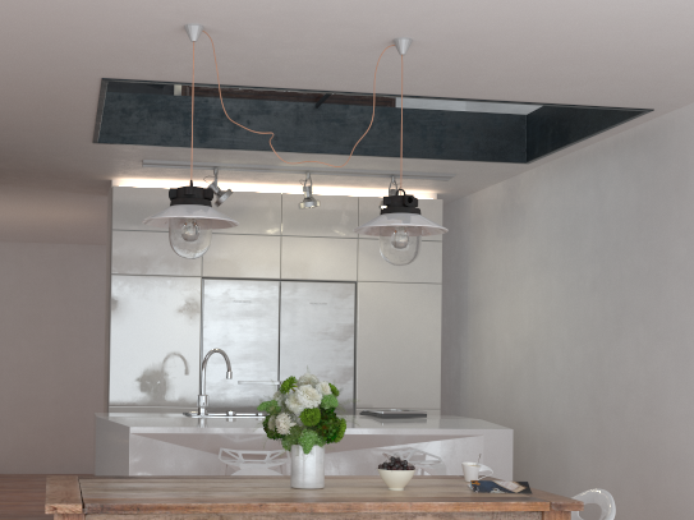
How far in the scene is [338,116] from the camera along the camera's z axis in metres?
7.00

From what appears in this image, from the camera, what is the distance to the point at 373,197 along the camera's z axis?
27.2ft

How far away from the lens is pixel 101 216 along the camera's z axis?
9.95 metres

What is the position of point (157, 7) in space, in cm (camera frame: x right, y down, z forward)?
(-69, -92, 416)

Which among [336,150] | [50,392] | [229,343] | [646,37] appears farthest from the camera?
[50,392]

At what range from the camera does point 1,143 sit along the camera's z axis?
21.9ft

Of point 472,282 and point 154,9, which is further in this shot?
point 472,282

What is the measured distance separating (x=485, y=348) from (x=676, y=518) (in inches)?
107

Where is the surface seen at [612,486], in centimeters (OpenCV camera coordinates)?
(145, 124, 626)

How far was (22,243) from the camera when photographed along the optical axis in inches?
476

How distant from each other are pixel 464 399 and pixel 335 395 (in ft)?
14.1

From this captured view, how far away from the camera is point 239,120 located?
6.85 metres

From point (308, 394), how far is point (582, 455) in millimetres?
2879

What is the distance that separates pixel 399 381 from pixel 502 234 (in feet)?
4.21

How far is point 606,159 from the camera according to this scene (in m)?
6.53

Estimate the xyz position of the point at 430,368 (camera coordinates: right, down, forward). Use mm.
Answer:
(601, 792, 8285)

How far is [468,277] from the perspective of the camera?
8.58 m

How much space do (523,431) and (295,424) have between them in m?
3.54

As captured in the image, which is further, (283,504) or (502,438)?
(502,438)

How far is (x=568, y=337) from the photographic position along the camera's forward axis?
6891mm

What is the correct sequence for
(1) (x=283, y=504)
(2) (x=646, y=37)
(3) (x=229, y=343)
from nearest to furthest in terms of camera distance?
(1) (x=283, y=504)
(2) (x=646, y=37)
(3) (x=229, y=343)

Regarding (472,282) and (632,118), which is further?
(472,282)

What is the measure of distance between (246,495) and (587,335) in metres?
3.17
